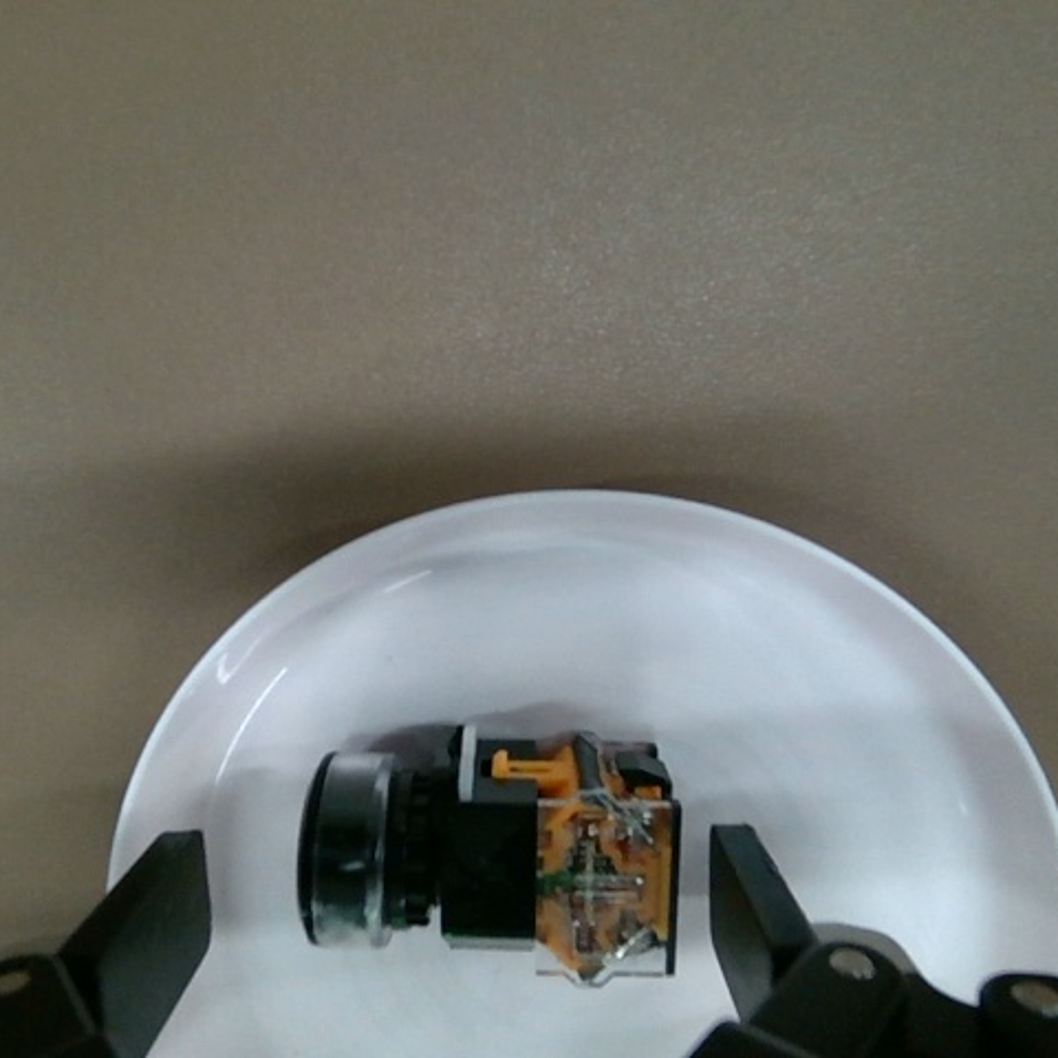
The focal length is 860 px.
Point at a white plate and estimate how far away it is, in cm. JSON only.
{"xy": [814, 715], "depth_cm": 16.7}
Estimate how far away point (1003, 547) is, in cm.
16.6
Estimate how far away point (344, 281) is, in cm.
16.5
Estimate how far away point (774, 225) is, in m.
0.159
